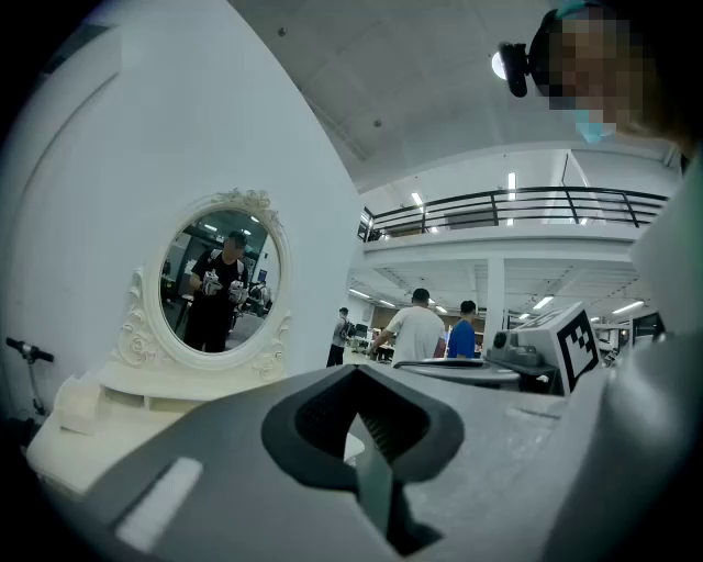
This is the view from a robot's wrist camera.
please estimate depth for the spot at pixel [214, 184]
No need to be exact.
About 44 centimetres.
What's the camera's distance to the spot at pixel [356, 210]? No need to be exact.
Maybe 107 centimetres.
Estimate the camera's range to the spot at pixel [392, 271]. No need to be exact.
Around 393 centimetres.
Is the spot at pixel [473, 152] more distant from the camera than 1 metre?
yes
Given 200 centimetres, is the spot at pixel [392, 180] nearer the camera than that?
no
